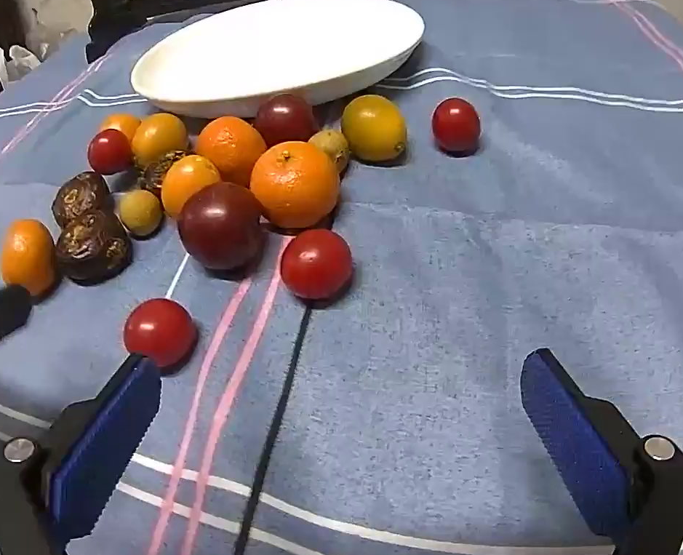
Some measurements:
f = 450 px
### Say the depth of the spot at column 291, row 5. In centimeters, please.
Looks like 42.3 cm.

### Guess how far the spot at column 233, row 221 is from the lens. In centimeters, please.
It's 19.3 cm away.

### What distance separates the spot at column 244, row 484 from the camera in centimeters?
14.2 cm or so.

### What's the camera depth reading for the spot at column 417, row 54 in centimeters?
Estimated at 35.2 cm.

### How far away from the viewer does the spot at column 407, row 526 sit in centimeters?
Looks like 13.0 cm.

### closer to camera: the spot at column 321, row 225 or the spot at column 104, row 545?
Pretty sure it's the spot at column 104, row 545.

